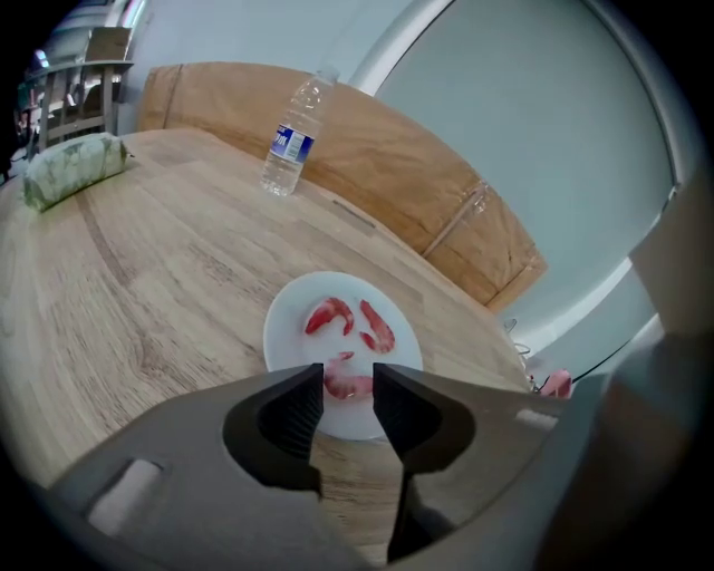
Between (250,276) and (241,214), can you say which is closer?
(250,276)

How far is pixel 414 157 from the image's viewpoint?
348 millimetres

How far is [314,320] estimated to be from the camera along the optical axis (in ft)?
0.442

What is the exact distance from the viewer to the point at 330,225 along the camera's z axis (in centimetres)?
28.6

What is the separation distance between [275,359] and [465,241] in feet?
1.766

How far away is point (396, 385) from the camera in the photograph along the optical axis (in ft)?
0.240

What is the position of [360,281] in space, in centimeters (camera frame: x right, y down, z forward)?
(0.7, -0.4, 20.1)

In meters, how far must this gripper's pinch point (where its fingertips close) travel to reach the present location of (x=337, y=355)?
0.031

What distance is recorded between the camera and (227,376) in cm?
8.4

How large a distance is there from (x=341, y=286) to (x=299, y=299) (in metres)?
0.052

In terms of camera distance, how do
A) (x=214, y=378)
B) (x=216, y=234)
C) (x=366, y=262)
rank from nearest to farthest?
(x=214, y=378) < (x=216, y=234) < (x=366, y=262)

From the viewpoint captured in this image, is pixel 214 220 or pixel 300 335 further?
pixel 214 220

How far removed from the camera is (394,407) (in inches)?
2.95

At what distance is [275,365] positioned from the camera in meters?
0.099

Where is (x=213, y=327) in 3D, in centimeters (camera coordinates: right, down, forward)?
(-10.0, 3.0, 9.7)

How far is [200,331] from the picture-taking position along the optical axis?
0.090 metres

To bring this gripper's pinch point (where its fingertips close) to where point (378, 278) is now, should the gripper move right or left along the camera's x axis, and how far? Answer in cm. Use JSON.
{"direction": "right", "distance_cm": 2.8}

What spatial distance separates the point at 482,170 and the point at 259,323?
78.3cm

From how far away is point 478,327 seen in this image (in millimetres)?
362

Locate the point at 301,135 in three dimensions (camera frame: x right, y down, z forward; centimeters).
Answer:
(-8.1, -22.9, 20.1)

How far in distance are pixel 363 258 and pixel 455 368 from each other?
0.725ft

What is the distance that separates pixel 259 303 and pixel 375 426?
0.430 ft

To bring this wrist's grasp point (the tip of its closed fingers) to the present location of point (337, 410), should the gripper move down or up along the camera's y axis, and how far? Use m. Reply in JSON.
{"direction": "down", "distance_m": 0.033}

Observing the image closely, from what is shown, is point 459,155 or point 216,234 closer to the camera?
point 216,234

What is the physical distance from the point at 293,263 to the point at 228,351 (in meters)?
0.112

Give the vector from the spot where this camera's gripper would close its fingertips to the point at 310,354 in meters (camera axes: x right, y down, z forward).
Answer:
(-0.041, -0.001, 0.010)

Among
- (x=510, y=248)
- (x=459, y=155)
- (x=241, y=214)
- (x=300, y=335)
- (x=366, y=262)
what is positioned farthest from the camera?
(x=510, y=248)
